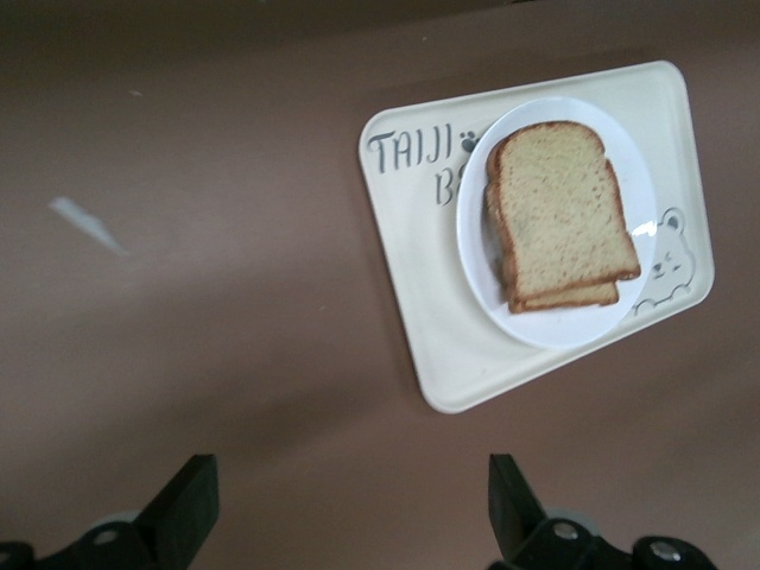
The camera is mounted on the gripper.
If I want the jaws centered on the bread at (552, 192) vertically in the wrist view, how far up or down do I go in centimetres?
Up 12.4 cm.
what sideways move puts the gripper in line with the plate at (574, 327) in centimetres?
Right 20.0 cm.
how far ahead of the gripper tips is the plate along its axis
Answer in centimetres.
29.6 cm.
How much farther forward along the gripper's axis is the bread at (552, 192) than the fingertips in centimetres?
23.3 cm.
